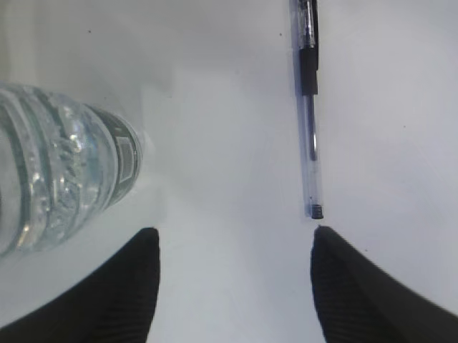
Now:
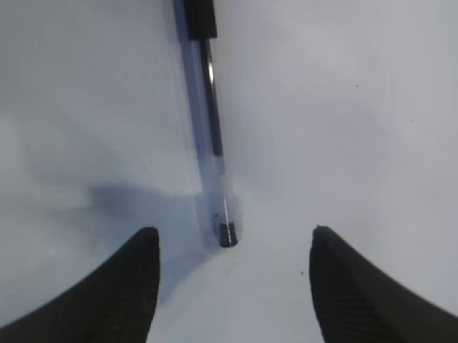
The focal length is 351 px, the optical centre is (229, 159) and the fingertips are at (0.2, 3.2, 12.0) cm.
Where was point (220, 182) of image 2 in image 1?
[314, 177]
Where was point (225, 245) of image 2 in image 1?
[314, 217]
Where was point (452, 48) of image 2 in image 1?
out of view
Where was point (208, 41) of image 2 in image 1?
[313, 96]
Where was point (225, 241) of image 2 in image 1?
[314, 215]
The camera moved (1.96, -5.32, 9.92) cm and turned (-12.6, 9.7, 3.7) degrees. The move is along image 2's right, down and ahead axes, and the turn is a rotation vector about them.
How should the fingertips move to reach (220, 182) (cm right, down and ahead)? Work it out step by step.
In image 1: (314, 177)
Lens distortion: small
Without the rotation = (314, 177) rotated by (12.6, -9.7, -3.7) degrees = (252, 96)
Shift in y = 96 − 182 = -86 px
Pixels from centre = 96 − 159 = -63 px
Depth = (focal length × move down − pixels from centre × move ahead) ÷ shift = (351 × (-5.32) − (-63) × 9.92) ÷ (-86) = (-1867.32 − (-624.96)) ÷ (-86) = -1242.36 ÷ (-86) = 14.4 cm
Right of the camera = (x − centre x) × depth ÷ focal length = (220 − 229) × 14.4 ÷ 351 = -0.4 cm
Down from the camera = (y − centre y) × depth ÷ focal length = (182 − 159) × 14.4 ÷ 351 = 0.9 cm
Offset = (right, down, depth) − fingertips = (-0.4, 0.9, 14.4) − (0.2, 3.2, 12.0) = (-0.6, -2.3, 2.4) cm
Between the fingers? no
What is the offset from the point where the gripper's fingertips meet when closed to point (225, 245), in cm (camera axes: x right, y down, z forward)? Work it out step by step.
In image 1: (314, 217)
Lens distortion: small
Without the rotation = (314, 217) rotated by (12.6, -9.7, -3.7) degrees = (253, 135)
Shift in y = 135 − 245 = -110 px
Pixels from centre = 135 − 159 = -24 px
Depth = (focal length × move down − pixels from centre × move ahead) ÷ shift = (351 × (-5.32) − (-24) × 9.92) ÷ (-110) = (-1867.32 − (-238.08)) ÷ (-110) = -1629.24 ÷ (-110) = 14.8 cm
Right of the camera = (x − centre x) × depth ÷ focal length = (225 − 229) × 14.8 ÷ 351 = -0.2 cm
Down from the camera = (y − centre y) × depth ÷ focal length = (245 − 159) × 14.8 ÷ 351 = 3.6 cm
Offset = (right, down, depth) − fingertips = (-0.2, 3.6, 14.8) − (0.2, 3.2, 12.0) = (-0.4, 0.4, 2.8) cm
Between the fingers? no
